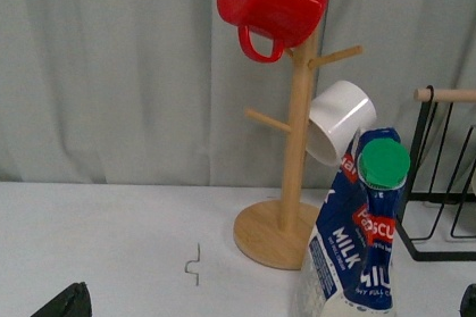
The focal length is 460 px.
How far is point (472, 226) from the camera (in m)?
0.56
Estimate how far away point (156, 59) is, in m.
0.52
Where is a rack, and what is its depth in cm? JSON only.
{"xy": [444, 199], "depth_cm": 59.4}
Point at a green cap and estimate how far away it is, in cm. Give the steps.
Location: (383, 163)
Endpoints: (359, 163), (409, 163)
Span in the image = 409 - 359 = 50 px
Real span ≈ 3.0 cm
Distance from the camera = focal length * real span / span in the image = 460 * 3.0 / 50 = 27.6 cm
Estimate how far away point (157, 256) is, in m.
0.51
